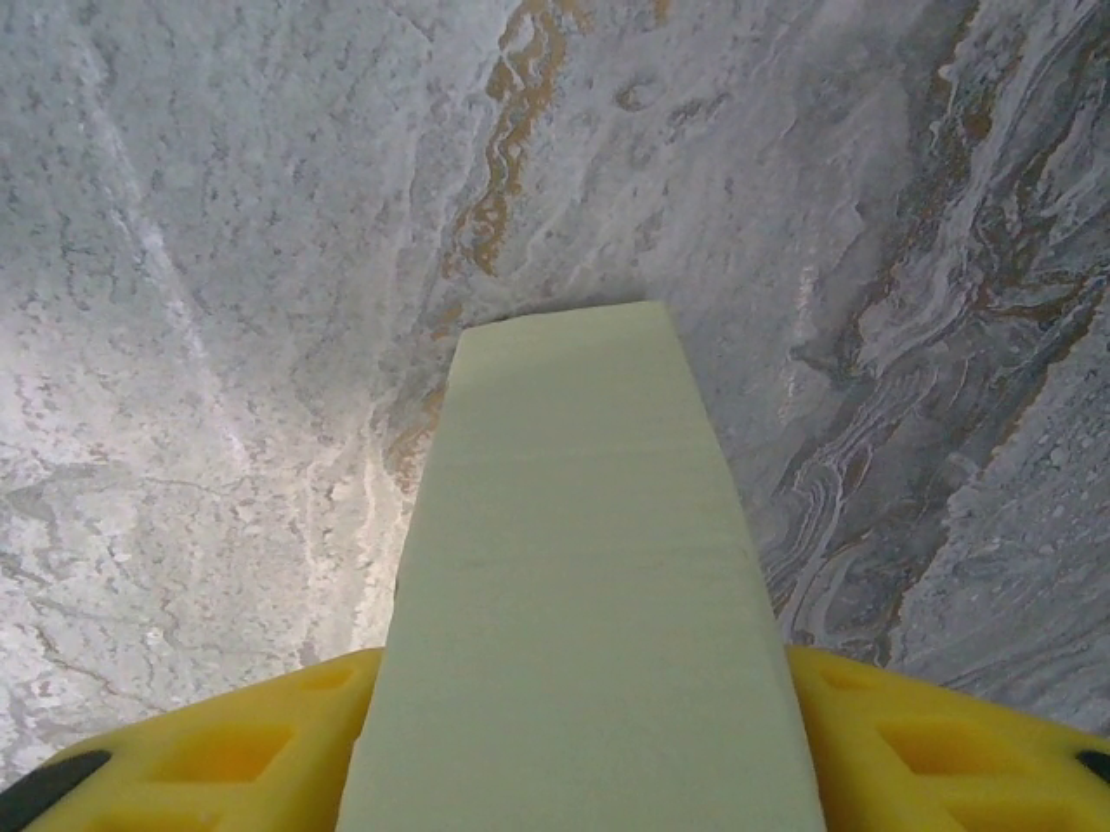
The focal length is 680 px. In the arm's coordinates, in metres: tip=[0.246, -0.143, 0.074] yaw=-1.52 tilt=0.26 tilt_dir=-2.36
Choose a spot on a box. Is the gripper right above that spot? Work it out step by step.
Box: pixel (581, 590)
Spot straight below the gripper: (521, 410)
Gap right in the image ≈ -0.001 m
Gap up in the image ≈ 0.026 m (as if seen from straight overhead; perspective puts the point's pixel below the landing spot)
Image right, in the arm's axes = (cos(yaw), sin(yaw)) = (cos(-1.52), sin(-1.52)) = (0.051, -0.999)
Image up, in the arm's axes = (-sin(yaw), cos(yaw)) = (0.999, 0.051)
Move = gap right × image right + gap up × image up = -0.001 × (0.051, -0.999) + 0.026 × (0.999, 0.051) = (0.026, 0.002) m
Target = tip + move = (0.246, -0.143) + (0.026, 0.002) = (0.272, -0.141) m
Length of the move = √(0.026² + 0.002²) = 0.026 m
Lined up (within 0.02 m)? 0.026 ≥ 0.02, so no
